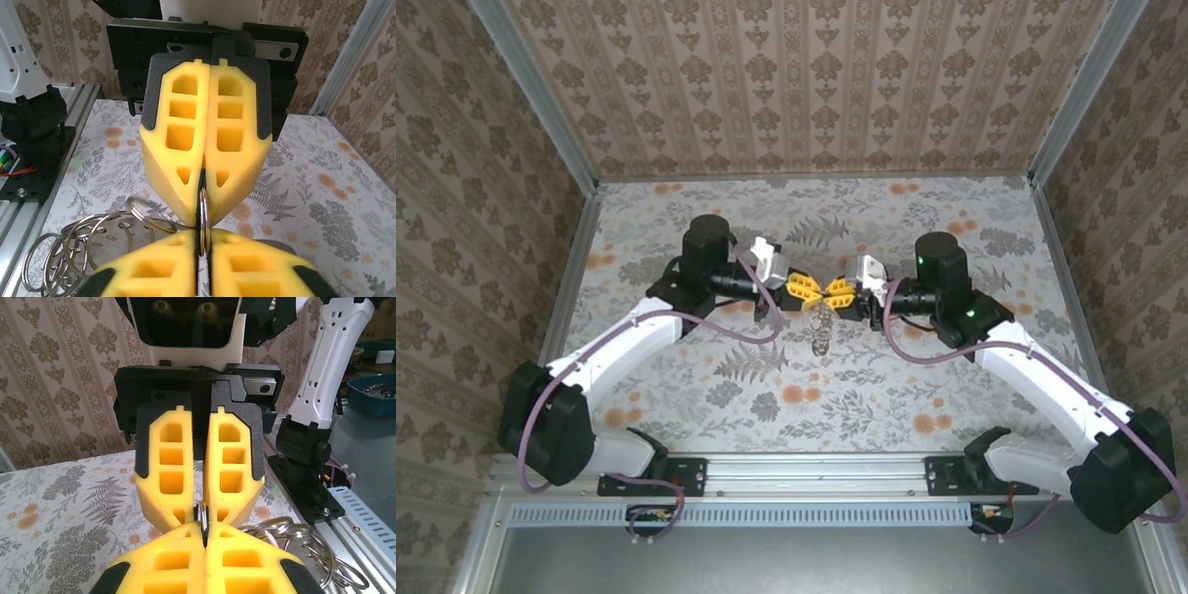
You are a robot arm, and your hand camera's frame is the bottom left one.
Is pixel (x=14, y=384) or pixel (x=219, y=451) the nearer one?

pixel (x=219, y=451)

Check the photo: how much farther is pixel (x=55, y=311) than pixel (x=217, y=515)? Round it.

around 44 cm

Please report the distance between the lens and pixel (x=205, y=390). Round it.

around 13 cm

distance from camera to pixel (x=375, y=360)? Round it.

around 115 cm

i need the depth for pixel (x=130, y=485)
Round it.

around 56 cm

